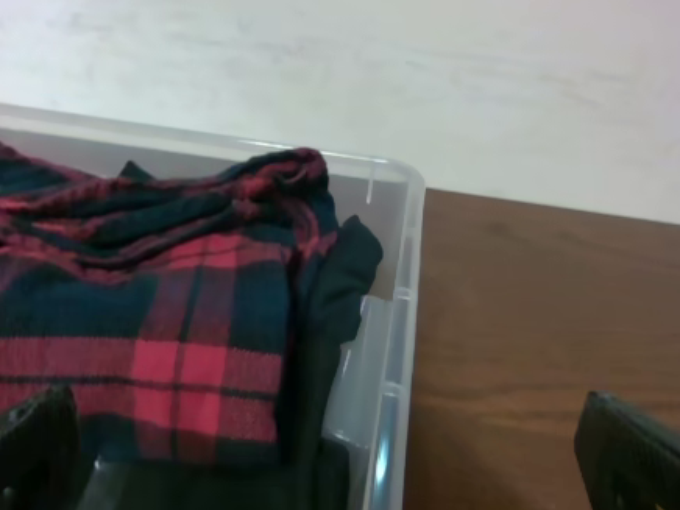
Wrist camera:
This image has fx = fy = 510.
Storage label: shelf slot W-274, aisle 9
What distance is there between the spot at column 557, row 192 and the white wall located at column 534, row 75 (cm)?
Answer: 14.2
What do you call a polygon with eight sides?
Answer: An octagon
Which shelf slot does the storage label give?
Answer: W-274
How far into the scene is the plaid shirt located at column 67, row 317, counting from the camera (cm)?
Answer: 16.3
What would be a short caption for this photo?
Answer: Clothes in a clear plastic bin
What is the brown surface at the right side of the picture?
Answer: A wood-look tabletop or floor
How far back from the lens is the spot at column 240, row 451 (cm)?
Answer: 15.9
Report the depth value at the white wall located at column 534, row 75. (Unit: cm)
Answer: 53.7
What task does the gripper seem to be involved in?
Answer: Handling clothes in a bin
